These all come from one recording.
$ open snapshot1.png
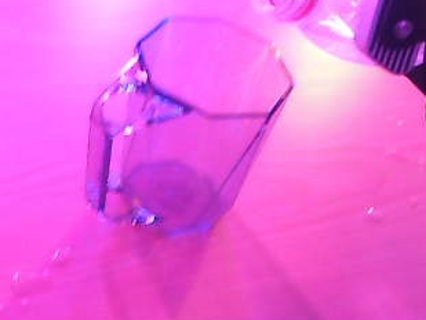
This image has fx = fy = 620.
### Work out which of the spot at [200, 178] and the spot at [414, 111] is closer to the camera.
the spot at [200, 178]

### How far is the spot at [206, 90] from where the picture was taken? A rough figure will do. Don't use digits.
fourteen inches

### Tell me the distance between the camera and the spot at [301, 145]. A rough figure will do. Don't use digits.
eighteen inches

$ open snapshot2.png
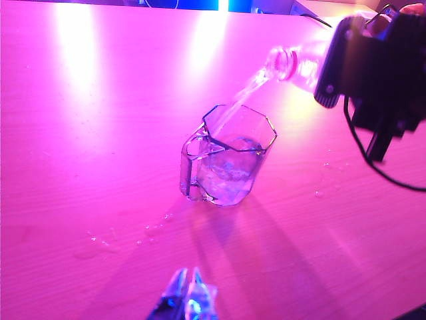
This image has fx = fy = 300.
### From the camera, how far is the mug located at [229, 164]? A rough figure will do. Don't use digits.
twelve inches

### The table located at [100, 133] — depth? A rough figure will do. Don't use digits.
sixteen inches

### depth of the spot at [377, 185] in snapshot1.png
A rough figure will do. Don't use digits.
seventeen inches

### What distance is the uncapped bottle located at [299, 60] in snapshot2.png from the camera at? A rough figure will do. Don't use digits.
twelve inches

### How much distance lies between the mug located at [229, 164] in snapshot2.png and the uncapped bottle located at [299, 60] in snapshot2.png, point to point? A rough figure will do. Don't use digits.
five inches

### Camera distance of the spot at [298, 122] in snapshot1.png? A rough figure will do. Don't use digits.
eighteen inches

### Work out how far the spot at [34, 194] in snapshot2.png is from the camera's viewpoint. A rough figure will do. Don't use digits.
thirteen inches

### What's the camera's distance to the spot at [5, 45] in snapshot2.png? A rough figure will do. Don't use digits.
twenty-one inches

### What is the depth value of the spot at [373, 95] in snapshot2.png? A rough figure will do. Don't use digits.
eleven inches

